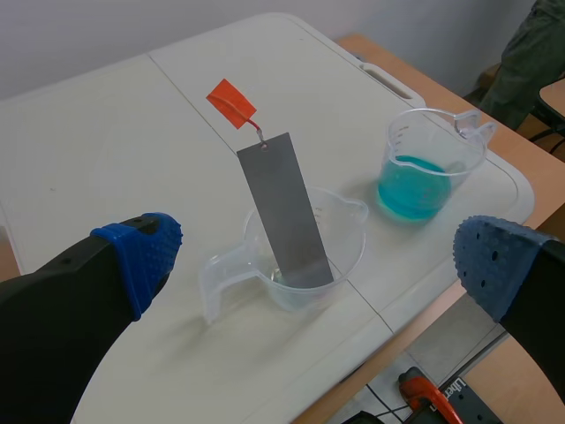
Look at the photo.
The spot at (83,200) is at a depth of 388 millimeters.
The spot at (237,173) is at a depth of 422 millimeters.
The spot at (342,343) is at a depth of 308 millimeters.
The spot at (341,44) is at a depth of 983 millimeters.
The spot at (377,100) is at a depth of 512 millimeters.
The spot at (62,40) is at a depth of 585 millimeters.
